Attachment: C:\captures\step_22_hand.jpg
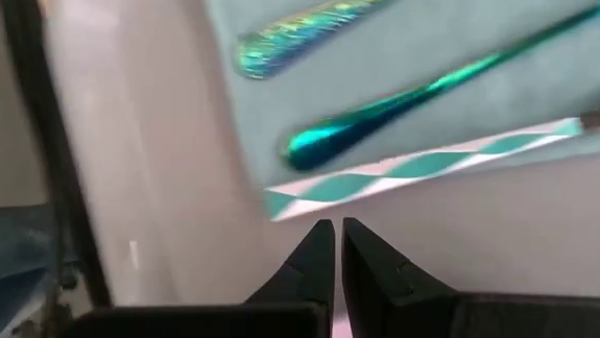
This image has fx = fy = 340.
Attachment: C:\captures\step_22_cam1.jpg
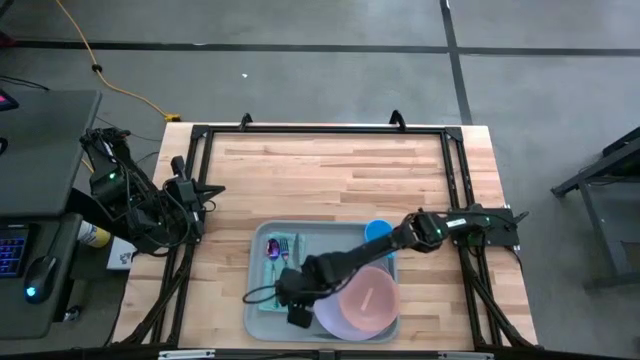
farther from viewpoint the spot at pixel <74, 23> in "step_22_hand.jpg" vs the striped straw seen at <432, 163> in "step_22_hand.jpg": the spot at pixel <74, 23> in "step_22_hand.jpg"
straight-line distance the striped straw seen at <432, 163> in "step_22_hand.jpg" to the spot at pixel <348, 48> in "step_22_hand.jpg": 0.058 meters
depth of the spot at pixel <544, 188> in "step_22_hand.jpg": 0.128 meters
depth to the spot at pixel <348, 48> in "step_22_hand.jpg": 0.140 meters
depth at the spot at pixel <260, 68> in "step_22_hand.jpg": 0.147 meters
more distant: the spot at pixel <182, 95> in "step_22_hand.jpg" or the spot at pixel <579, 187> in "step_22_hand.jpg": the spot at pixel <182, 95> in "step_22_hand.jpg"
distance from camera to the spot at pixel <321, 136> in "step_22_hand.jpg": 0.142 meters
